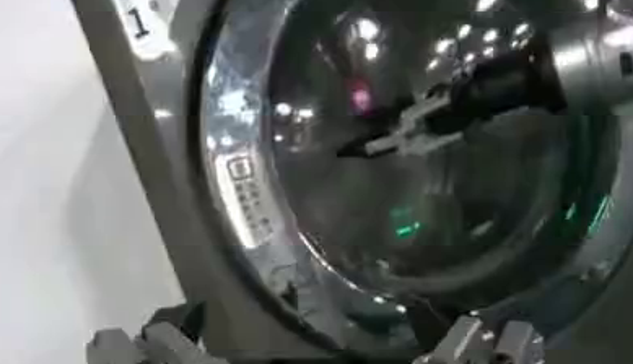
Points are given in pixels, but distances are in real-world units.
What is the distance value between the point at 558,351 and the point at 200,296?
446 mm

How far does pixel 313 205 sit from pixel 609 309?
0.40 metres

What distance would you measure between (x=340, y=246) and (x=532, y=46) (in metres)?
0.31

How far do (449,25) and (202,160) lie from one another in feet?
1.14

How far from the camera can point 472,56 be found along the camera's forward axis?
67.7cm

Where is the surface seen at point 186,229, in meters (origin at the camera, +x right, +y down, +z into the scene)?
(-0.145, 0.053, 0.590)

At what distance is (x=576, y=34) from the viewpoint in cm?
44.0

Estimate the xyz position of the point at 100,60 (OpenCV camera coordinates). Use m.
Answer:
(-0.246, -0.138, 0.597)

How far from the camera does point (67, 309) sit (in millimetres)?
1178

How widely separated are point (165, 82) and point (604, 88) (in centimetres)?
42.3

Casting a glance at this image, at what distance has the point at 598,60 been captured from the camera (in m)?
0.43

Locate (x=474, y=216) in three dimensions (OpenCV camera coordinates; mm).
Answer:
(201, 45, 702)

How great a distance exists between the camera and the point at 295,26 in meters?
0.59

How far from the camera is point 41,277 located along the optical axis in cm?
116.8

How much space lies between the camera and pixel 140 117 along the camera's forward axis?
590mm

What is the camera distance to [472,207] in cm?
70.2

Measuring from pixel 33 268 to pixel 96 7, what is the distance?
80.3 cm

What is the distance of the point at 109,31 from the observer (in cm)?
58.3
